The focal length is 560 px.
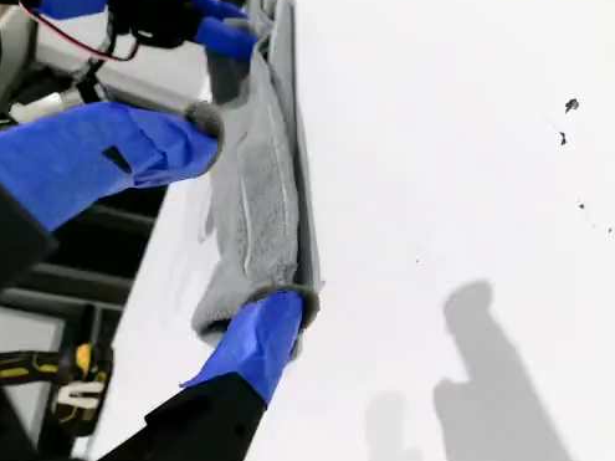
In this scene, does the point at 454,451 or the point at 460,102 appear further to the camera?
the point at 460,102

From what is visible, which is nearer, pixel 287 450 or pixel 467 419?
pixel 467 419

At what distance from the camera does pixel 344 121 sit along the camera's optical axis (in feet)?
0.860

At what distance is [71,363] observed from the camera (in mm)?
763

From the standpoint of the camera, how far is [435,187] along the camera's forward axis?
18.3 centimetres

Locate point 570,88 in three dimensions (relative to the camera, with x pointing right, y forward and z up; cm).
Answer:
(6.7, 14.0, 3.6)

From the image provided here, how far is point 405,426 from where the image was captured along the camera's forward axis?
16.5 centimetres

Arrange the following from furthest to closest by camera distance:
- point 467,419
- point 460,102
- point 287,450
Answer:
point 287,450 > point 460,102 > point 467,419

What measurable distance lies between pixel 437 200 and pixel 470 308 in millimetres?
41

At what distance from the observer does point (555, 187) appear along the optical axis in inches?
5.38

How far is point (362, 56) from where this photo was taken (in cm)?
26.1

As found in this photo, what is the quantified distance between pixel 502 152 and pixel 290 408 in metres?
0.142

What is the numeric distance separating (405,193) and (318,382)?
0.083 metres

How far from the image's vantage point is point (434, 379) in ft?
0.522

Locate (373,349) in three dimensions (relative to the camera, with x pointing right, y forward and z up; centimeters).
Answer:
(2.3, 19.1, -4.1)

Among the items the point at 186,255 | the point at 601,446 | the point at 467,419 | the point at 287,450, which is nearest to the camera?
the point at 601,446

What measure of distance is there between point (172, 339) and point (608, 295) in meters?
0.431

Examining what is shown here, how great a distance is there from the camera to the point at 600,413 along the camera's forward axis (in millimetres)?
111

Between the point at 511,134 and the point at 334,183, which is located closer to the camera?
the point at 511,134

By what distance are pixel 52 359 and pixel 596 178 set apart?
31.36 inches

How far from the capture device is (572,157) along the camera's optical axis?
0.134 m

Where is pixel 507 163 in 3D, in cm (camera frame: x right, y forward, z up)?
(5.6, 15.4, 1.9)

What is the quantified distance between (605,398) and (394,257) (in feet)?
0.300
